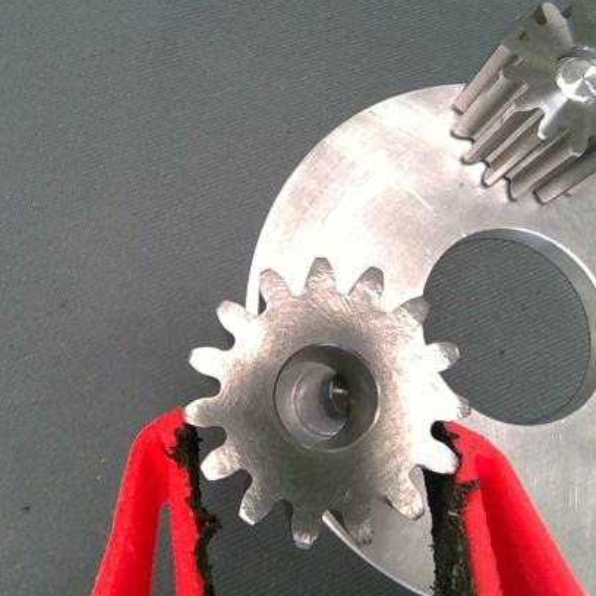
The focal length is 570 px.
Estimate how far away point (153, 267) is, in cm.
14.0
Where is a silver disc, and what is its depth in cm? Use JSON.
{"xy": [384, 195], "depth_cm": 14.3}
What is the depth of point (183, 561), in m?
0.071
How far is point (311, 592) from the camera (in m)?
0.125
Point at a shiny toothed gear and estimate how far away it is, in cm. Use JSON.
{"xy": [328, 403], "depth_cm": 9.3}
